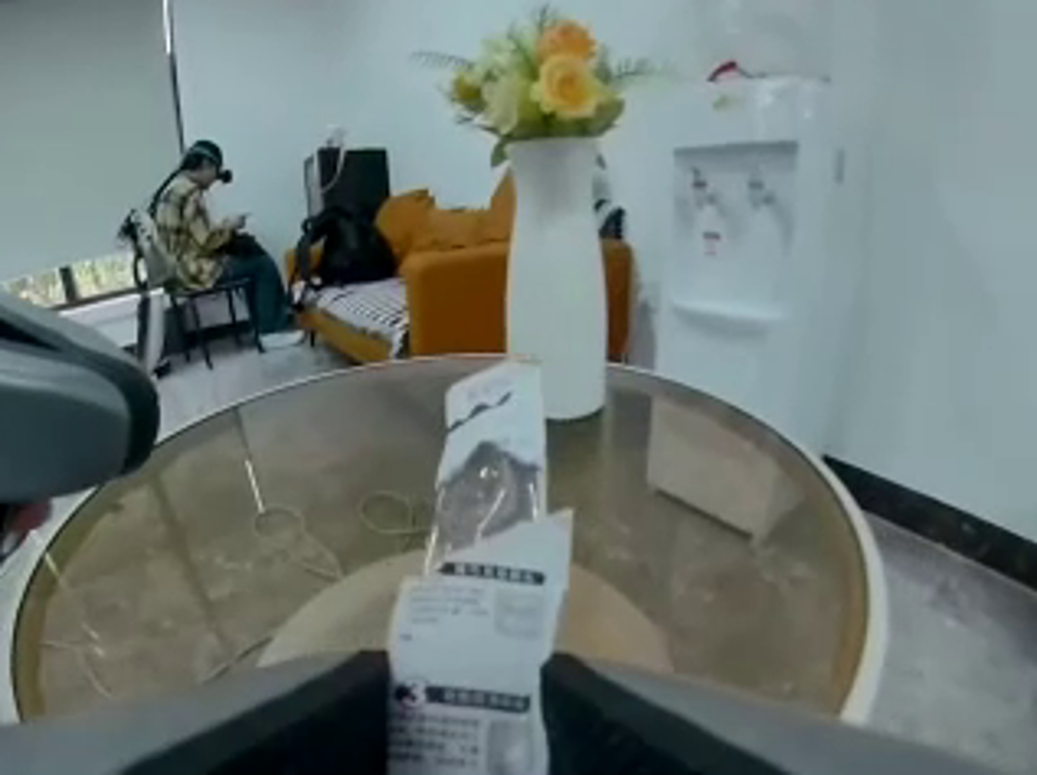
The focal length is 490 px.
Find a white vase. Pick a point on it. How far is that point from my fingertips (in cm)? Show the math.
Where the fingertips would meet: pixel (439, 639), depth ~ 10.7 cm
White vase: pixel (554, 250), depth ~ 39.6 cm
Ahead = object depth - fingertip depth = 39.6 - 10.7 = 28.9 cm
Right of the fingertips ~ 7.8 cm
Down from the fingertips ~ -18.5 cm
Total distance = sqrt(ahead**2 + right**2 + down**2) = sqrt(28.9**2 + 7.8**2 + (-18.5)**2) = 35.2 cm
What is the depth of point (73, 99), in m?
2.258
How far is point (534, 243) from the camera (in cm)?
40.2
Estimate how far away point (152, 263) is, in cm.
221.9
